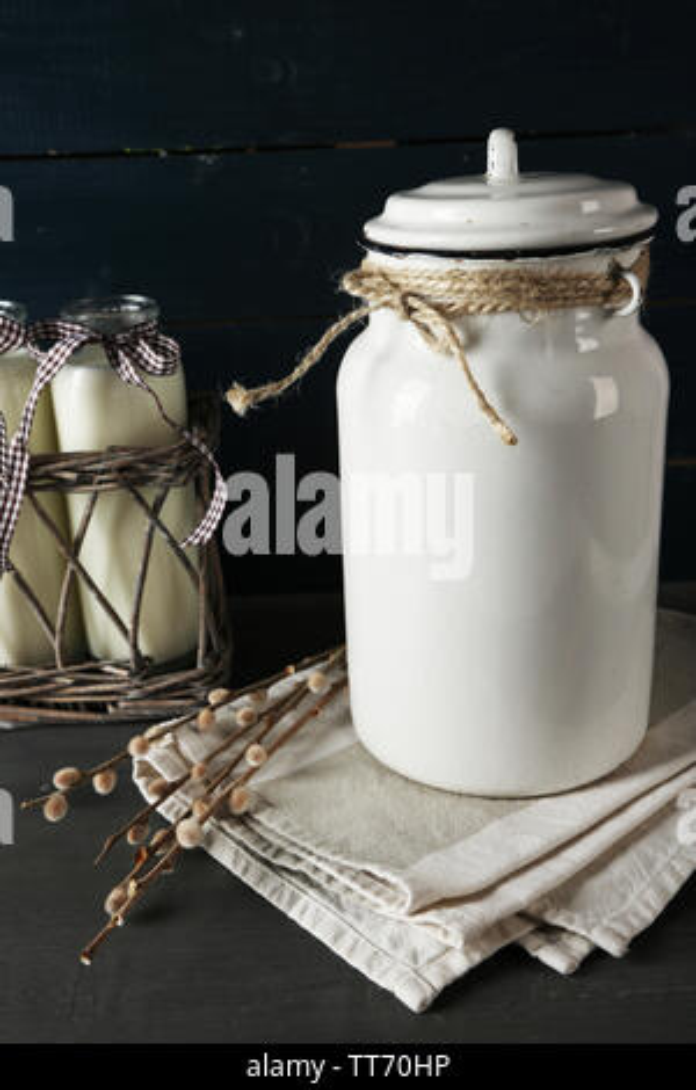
Camera-to-dried twig with berries located at <205, 775> range (millimeters)? A rough figure will do. Answer: Approximately 762 mm.
What's the straight distance from the knotted rope bow located at <455, 302> over to the milk in glass bottle located at <119, 513> (millimeters)? A rough figure will do. Answer: Roughly 210 mm.
distance camera the knotted rope bow located at <455, 302>
Use millimeters. A rough figure will do. Answer: It's 685 mm away.
Which lies at a shorter distance from the camera: the milk in glass bottle located at <119, 513> or the milk can lid located at <511, 212>? Answer: The milk can lid is the nearer one.
distance camera the spot at <597, 931>
Use millimeters. A rough figure will do. Answer: The depth is 668 mm.
How far back from the lens is the spot at <680, 550> (millimeters)? A rough figure will do. Answer: About 996 mm.
How much extra distance from the camera does the spot at <33, 184> have compared with the spot at <548, 620> (millimeters)? A rough figure will do. Answer: 160 mm farther.
